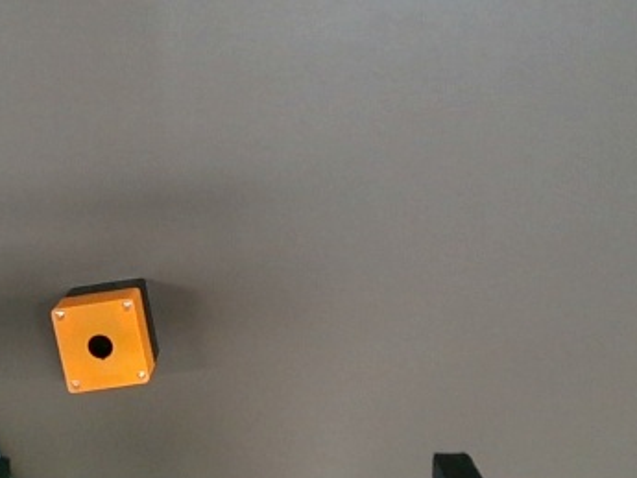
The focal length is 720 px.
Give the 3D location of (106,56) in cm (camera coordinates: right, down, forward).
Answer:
(-18.5, -15.9, 60.4)

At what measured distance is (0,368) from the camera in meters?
0.667

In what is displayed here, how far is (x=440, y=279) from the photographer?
2.203ft

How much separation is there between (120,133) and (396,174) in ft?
0.813

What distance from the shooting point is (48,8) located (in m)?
0.591

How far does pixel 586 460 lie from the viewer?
72.5cm

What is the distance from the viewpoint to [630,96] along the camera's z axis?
25.21 inches

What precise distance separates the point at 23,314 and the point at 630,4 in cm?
61.0

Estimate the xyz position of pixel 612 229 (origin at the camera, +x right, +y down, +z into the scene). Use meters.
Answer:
(0.266, -0.009, 0.669)

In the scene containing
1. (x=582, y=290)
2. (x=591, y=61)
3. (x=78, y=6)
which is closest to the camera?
(x=78, y=6)

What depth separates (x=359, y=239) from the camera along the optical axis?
658 mm

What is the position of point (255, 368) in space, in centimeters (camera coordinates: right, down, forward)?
(-6.1, 12.2, 68.2)

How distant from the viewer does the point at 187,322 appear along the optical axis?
0.667 metres

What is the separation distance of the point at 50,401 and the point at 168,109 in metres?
0.304

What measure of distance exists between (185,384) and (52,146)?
0.255 metres

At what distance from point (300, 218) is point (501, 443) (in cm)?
29.9

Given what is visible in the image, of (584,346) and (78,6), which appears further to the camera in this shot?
(584,346)

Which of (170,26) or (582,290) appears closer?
(170,26)

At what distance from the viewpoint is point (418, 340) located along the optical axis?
68.5 centimetres

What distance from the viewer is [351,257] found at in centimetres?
66.1

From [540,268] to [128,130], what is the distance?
395mm

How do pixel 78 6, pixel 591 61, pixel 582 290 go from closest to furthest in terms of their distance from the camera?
pixel 78 6, pixel 591 61, pixel 582 290

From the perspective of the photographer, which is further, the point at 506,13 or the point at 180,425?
the point at 180,425
